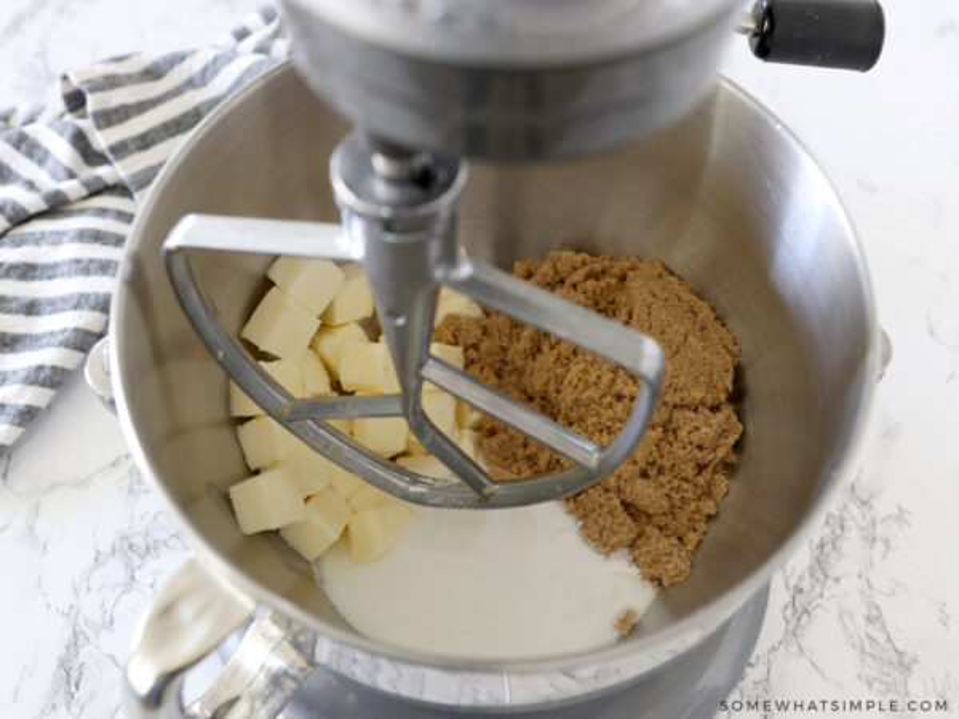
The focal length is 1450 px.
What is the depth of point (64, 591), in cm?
52.3
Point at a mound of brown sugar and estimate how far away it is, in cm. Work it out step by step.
Location: (606, 398)
Opposite edges: (533, 261), (699, 542)
Apparent size = sqrt((699 - 533)^2 + (542 - 261)^2) = 326 px
Actual size ≈ 11.9 cm
Distance = focal length * actual size / apparent size = 1450 * 11.9 / 326 = 52.9 cm
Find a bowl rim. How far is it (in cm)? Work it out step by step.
Location: (499, 667)
Opposite edges: (115, 398), (831, 500)
Apparent size = sqrt((831 - 115)^2 + (500 - 398)^2) = 723 px
Actual size ≈ 20.1 cm
Distance = focal length * actual size / apparent size = 1450 * 20.1 / 723 = 40.3 cm
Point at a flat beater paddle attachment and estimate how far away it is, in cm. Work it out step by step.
Location: (408, 293)
Opposite edges: (187, 216), (619, 460)
Apparent size = sqrt((619 - 187)^2 + (460 - 216)^2) = 496 px
Actual size ≈ 13.4 cm
Distance = focal length * actual size / apparent size = 1450 * 13.4 / 496 = 39.2 cm
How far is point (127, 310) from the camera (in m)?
0.449
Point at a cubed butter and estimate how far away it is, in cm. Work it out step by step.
Location: (307, 280)
Opposite edges: (270, 267), (338, 291)
Apparent size = sqrt((338 - 270)^2 + (291 - 267)^2) = 72 px
Actual size ≈ 2.6 cm
Distance = focal length * actual size / apparent size = 1450 * 2.6 / 72 = 52.4 cm
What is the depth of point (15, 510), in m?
0.538
